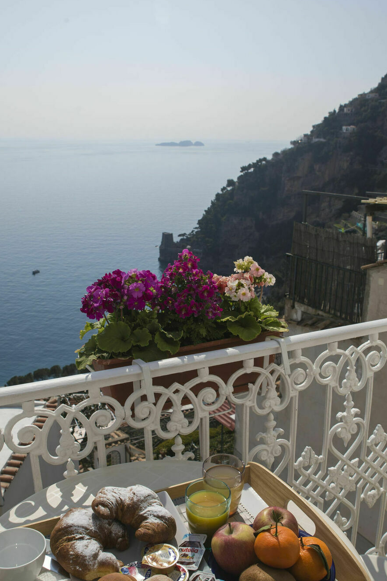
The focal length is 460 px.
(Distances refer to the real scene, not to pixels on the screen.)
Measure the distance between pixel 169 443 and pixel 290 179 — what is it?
34.8 feet

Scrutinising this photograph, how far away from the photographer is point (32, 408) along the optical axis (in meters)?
1.22

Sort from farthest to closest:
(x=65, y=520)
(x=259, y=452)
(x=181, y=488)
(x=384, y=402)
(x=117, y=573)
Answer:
(x=384, y=402) > (x=259, y=452) > (x=181, y=488) > (x=65, y=520) > (x=117, y=573)

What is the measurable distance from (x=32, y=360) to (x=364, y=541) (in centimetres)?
1386

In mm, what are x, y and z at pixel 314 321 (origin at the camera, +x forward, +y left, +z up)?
(7885, -2101, -541)

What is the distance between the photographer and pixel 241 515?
0.97m

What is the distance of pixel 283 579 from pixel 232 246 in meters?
11.3

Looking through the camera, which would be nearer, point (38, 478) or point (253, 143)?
point (38, 478)

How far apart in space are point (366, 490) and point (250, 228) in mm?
11640

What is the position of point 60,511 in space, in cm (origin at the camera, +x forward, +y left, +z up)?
(108, 32, -53)

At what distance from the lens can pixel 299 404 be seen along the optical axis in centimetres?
709

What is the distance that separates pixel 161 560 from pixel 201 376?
2.15ft

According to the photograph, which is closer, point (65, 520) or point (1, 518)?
point (65, 520)

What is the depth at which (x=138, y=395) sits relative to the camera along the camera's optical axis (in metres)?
1.33

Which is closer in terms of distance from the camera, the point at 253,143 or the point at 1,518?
the point at 1,518

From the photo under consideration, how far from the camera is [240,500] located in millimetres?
1016

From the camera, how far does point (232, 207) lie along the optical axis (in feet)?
44.9

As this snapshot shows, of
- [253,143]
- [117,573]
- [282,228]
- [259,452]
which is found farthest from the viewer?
[253,143]

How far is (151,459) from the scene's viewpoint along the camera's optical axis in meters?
1.42

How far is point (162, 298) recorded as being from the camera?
1.55m

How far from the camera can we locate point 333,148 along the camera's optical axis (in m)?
16.5

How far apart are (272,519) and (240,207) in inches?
539

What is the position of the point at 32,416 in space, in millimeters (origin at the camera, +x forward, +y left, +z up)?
(1120, 393, -308)
